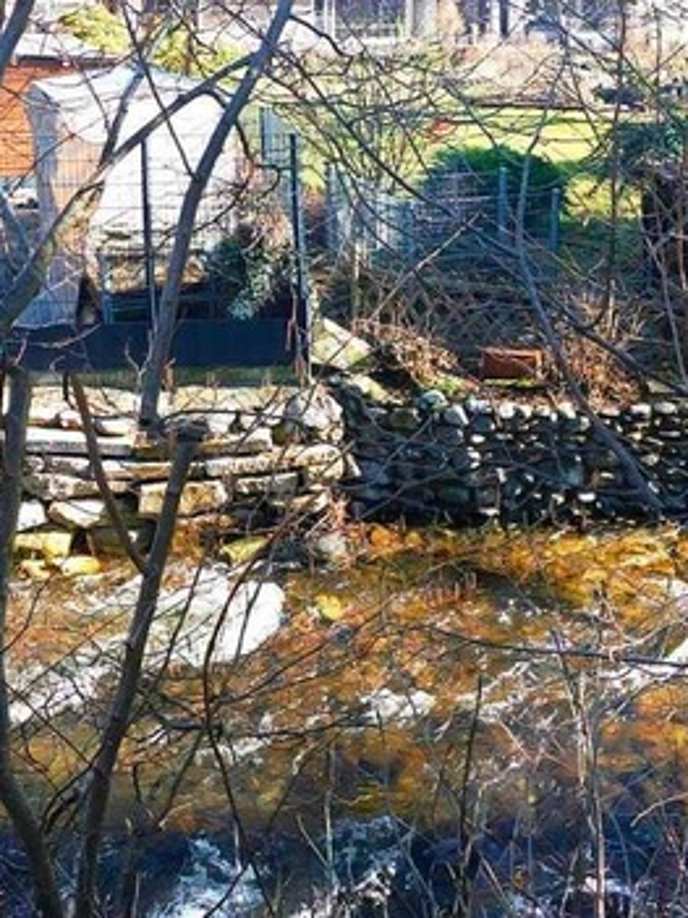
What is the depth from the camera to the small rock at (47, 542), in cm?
944.5
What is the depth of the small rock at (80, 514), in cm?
953.9
